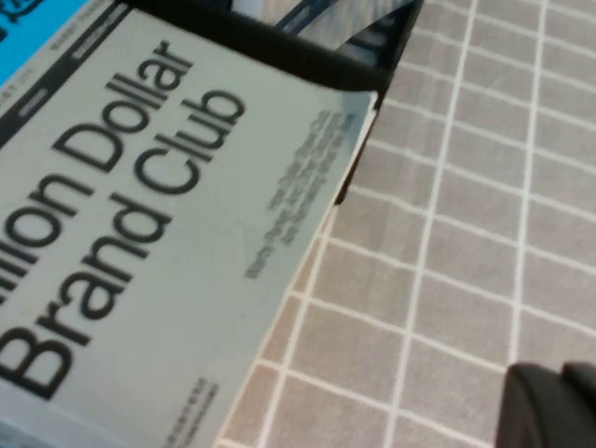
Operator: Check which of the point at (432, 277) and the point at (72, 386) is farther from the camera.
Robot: The point at (432, 277), it's more distant.
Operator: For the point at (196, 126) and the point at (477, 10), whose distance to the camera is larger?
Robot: Farther: the point at (477, 10)
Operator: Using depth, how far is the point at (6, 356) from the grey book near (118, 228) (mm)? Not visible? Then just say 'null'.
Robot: It comes to 55 millimeters.
